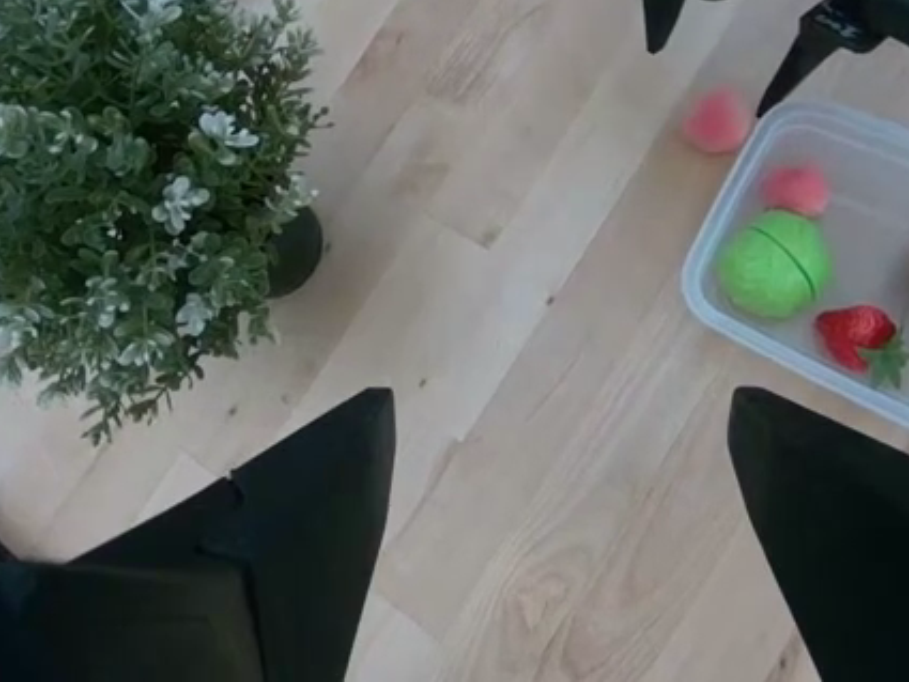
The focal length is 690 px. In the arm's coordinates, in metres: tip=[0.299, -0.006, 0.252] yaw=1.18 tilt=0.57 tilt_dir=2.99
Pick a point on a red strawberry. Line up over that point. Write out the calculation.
Red strawberry: pixel (858, 332)
Where the gripper would land: (600, 442)
Error right in the picture ~ 0.123 m
Error up in the picture ~ 0.050 m
Picture right, in the arm's axes = (cos(yaw), sin(yaw)) = (cos(1.18), sin(1.18)) = (0.381, 0.925)
Picture up, in the arm's axes = (-sin(yaw), cos(yaw)) = (-0.925, 0.381)
Move = error right * picture right + error up * picture up = 0.123 * (0.381, 0.925) + 0.050 * (-0.925, 0.381) = (0.001, 0.133) m
Goal = tip + move = (0.299, -0.006) + (0.001, 0.133) = (0.300, 0.127) m
Distance to move = sqrt(0.001**2 + 0.133**2) = 0.133 m
Lined up to begin with (within 0.02 m)? 0.133 >= 0.02, so no
